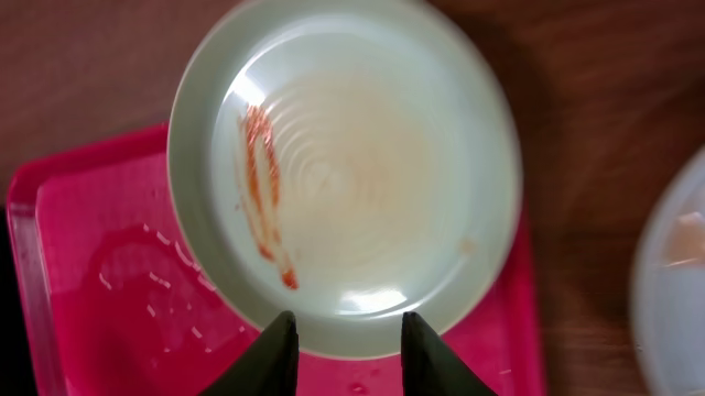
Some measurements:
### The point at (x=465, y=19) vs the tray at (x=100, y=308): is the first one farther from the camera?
No.

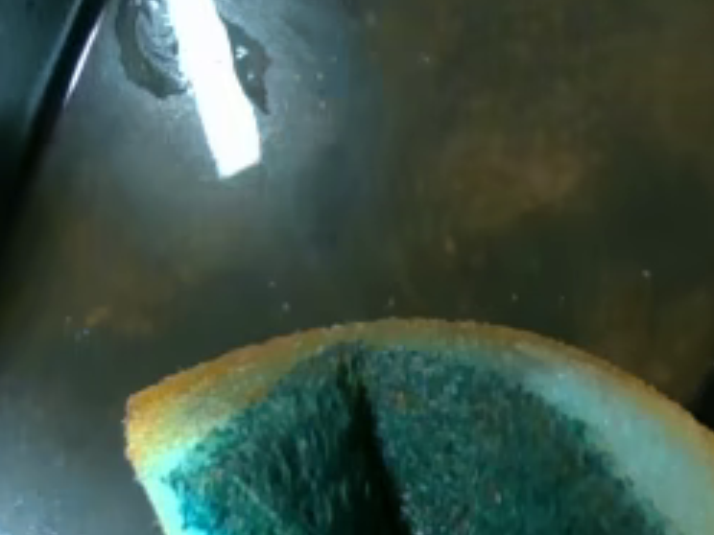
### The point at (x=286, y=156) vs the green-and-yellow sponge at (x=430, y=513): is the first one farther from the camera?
Yes.

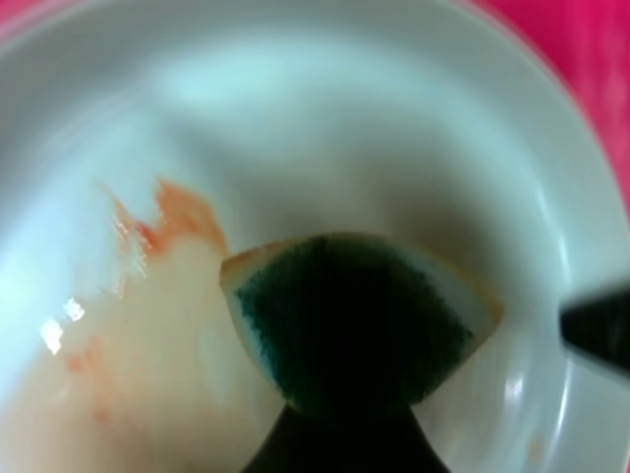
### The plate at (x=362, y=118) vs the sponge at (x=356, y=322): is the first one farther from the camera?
Yes.

